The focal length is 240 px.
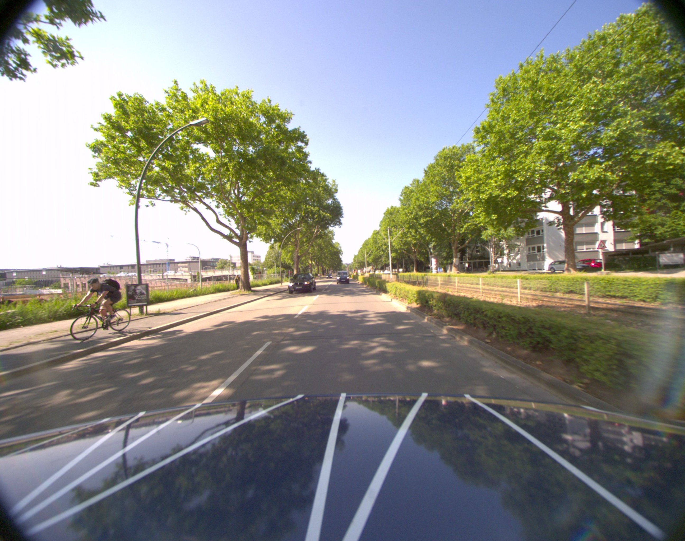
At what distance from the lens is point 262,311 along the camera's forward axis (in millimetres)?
11762

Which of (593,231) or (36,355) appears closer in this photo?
(36,355)

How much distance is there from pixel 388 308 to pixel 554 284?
7.87m

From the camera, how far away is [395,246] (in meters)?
74.4

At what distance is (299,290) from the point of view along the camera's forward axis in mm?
19480

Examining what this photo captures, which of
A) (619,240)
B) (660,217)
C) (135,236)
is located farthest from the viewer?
(619,240)

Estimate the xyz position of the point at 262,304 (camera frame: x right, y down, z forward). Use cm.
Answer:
(-505, 192, 1484)

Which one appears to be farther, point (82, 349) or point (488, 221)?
point (488, 221)

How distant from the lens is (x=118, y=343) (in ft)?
21.7

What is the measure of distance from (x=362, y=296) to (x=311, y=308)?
19.2 feet

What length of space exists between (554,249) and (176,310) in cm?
5013

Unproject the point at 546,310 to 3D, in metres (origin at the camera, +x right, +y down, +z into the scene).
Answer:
(6.88, 1.27, 8.17)

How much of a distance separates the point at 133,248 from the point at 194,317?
3930 mm

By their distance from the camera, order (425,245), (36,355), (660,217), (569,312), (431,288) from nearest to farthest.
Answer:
(36,355) → (569,312) → (431,288) → (660,217) → (425,245)

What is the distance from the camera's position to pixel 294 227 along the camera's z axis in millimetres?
43272

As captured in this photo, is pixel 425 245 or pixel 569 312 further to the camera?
pixel 425 245

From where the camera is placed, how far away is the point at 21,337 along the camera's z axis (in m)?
7.37

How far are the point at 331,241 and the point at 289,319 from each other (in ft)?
199

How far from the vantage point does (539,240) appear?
40.0 metres

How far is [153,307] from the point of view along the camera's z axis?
45.4 feet

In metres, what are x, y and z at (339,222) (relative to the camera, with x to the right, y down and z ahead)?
(-0.81, -9.47, 44.61)

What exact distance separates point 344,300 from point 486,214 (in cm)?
1926

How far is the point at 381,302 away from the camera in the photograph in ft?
42.9
